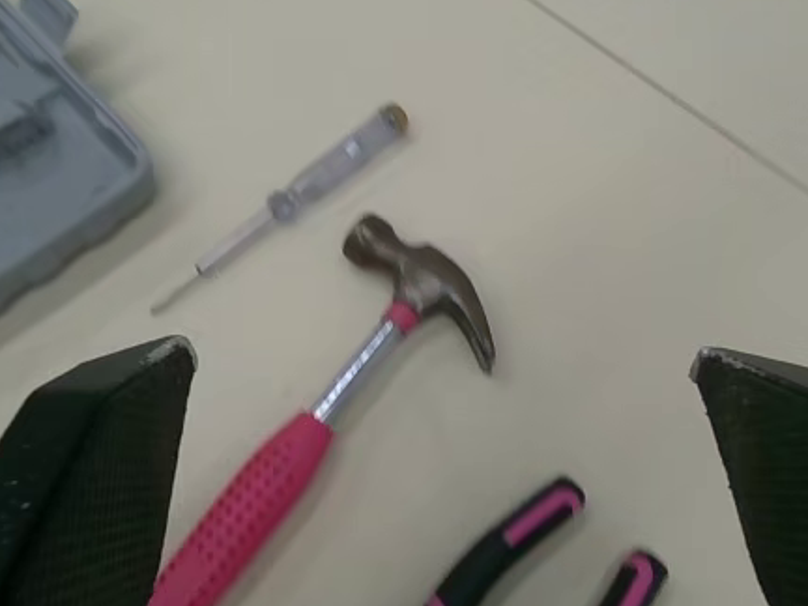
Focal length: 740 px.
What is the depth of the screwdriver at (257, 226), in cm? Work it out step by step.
Real span ≈ 12.9 cm
Opposite edges: (152, 310), (404, 112)
Span in the image = √((404 − 152)² + (310 − 112)²) = 320 px
Distance = focal length × real span / span in the image = 740 × 12.9 / 320 = 29.8 cm
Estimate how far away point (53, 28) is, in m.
0.31
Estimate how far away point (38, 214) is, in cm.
29.3
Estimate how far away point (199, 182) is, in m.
0.31
